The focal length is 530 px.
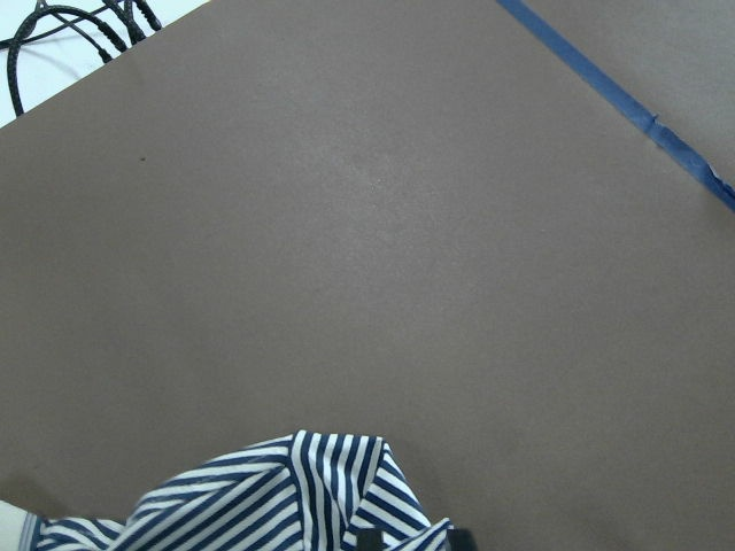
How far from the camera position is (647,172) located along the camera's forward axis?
0.808ft

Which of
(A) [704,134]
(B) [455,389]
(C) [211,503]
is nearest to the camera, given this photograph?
(C) [211,503]

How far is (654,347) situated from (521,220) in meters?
0.077

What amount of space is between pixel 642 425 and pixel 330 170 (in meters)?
0.180

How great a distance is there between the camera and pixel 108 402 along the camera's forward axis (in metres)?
0.238

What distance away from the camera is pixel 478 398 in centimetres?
22.0

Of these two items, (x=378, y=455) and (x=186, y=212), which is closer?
(x=378, y=455)

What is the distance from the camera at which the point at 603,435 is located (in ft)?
0.683

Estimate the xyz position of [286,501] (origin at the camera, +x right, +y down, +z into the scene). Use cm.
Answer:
(-3.2, 8.7, 20.3)

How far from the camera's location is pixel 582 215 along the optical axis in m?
0.243

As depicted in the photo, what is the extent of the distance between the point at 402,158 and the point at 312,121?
55 millimetres

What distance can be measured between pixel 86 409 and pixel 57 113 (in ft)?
0.589

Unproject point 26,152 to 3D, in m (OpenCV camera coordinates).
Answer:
(-0.195, -0.070, 0.302)

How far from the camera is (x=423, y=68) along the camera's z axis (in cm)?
28.6

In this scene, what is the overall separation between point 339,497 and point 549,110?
20.6 centimetres

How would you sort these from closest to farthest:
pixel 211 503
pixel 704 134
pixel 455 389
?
pixel 211 503, pixel 455 389, pixel 704 134

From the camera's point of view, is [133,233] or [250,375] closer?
[250,375]

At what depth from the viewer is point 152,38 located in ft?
1.055

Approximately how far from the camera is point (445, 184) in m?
0.258

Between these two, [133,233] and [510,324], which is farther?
[133,233]

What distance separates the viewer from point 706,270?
0.226m

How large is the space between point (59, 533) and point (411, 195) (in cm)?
20.9

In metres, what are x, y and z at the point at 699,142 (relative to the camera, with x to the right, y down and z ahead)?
(0.155, -0.061, 0.248)
